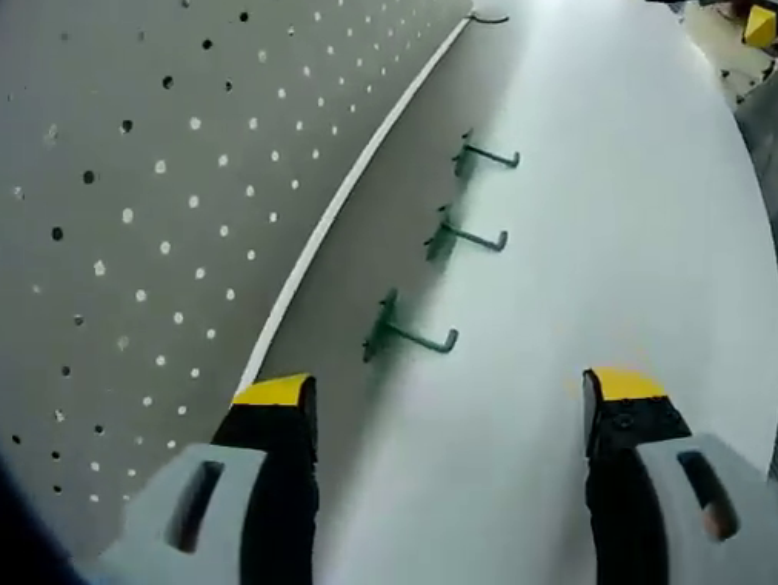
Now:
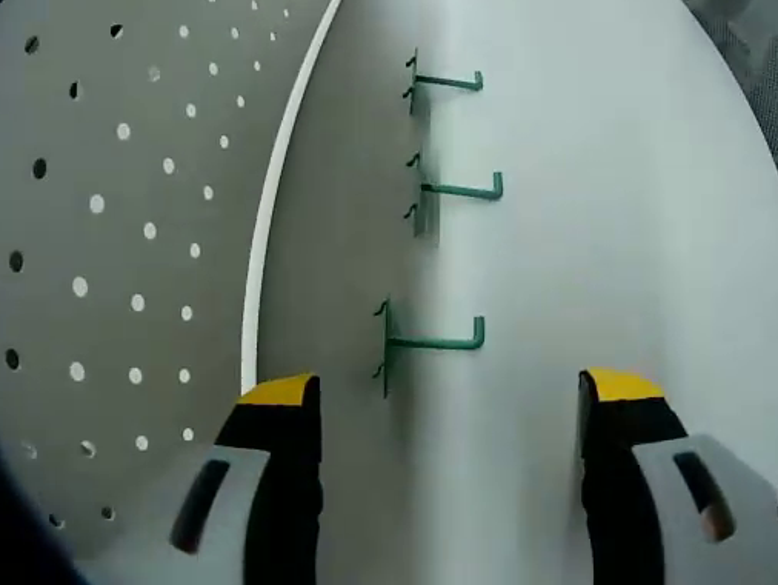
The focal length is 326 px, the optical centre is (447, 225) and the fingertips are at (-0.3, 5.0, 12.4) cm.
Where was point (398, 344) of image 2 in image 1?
[390, 330]
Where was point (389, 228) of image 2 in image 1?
[410, 248]
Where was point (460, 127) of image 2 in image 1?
[490, 192]
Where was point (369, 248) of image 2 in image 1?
[393, 258]
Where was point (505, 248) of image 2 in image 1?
[492, 287]
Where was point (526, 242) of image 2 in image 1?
[511, 287]
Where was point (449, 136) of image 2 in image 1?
[479, 197]
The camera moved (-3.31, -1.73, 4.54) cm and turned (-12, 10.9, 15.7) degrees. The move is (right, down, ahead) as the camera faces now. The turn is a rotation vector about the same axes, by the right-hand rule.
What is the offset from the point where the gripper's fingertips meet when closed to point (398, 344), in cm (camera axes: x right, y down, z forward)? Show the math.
In image 1: (390, 330)
Lens distortion: small
Without the rotation = (390, 330) rotated by (12, -10.9, -15.7) degrees = (350, 282)
Parallax in y = 282 - 344 = -62 px
Pixels from centre = 282 - 225 = 57 px
Depth = (focal length · move down - pixels from centre · move ahead) / parallax = (326 · (-1.73) - 57 · 4.54) / (-62) = (-563.98 - 258.78) / (-62) = -822.76 / (-62) = 13.3 cm
Right of the camera ≈ -2.1 cm
Down from the camera ≈ 5.1 cm
From the fingertips = (right, down, depth) - fingertips = (-2.1, 5.1, 13.3) - (-0.3, 5.0, 12.4) = (-1.8, 0.1, 0.9) cm
Is that point where the fingertips would close? maybe
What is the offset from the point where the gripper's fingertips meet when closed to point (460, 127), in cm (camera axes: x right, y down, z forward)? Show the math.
In image 1: (490, 192)
Lens distortion: small
Without the rotation = (490, 192) rotated by (12, -10.9, -15.7) degrees = (408, 119)
Parallax in x = 408 - 460 = -52 px
Pixels from centre = 408 - 447 = -39 px
Depth = (focal length · move right - pixels from centre · move ahead) / parallax = (326 · (-3.31) - (-39) · 4.54) / (-52) = (-1079.06 - (-177.06)) / (-52) = -902 / (-52) = 17.3 cm
Right of the camera ≈ 0.7 cm
Down from the camera ≈ -5.4 cm
From the fingertips = (right, down, depth) - fingertips = (0.7, -5.4, 17.3) - (-0.3, 5.0, 12.4) = (1.0, -10.4, 4.9) cm
Is that point where the fingertips would close? no
